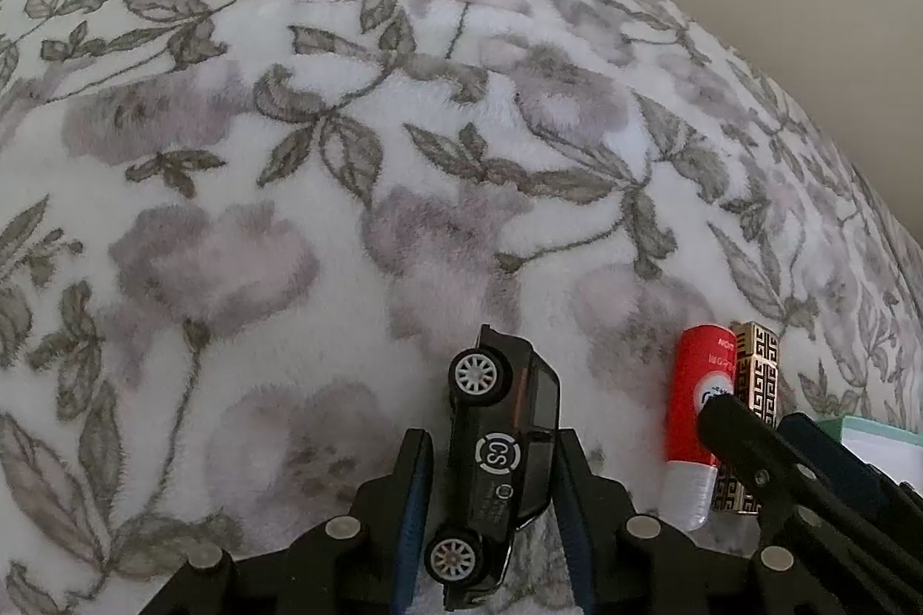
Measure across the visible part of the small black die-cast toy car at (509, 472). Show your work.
True size ≈ 2.5 cm
Endpoints: (448, 465), (550, 478)
Size in the image = √((550 - 448)² + (478 - 465)²) = 103 px
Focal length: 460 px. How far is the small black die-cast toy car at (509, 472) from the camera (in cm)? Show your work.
Depth = focal length × true size / size in the image = 460 × 2.5 / 103 = 11.2 cm
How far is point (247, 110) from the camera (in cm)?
13.1
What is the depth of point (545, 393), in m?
0.112
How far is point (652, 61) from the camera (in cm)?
22.2
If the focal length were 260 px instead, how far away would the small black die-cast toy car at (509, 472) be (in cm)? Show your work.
Depth = focal length × true size / size in the image = 260 × 2.5 / 103 = 6.3 cm
